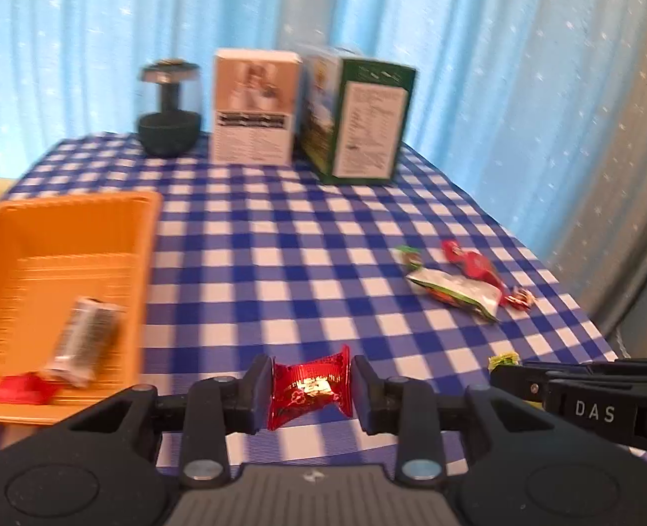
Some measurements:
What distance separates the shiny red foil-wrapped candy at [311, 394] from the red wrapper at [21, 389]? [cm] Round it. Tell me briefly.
About 22 cm.
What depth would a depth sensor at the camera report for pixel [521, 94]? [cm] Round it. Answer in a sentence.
Its depth is about 77 cm.
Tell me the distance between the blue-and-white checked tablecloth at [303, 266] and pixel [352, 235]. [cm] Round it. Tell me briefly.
~9 cm
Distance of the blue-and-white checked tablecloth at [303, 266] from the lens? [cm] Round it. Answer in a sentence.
The blue-and-white checked tablecloth at [303, 266] sits about 41 cm away.
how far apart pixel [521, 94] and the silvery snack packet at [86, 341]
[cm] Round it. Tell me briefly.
Straight line: 99 cm.
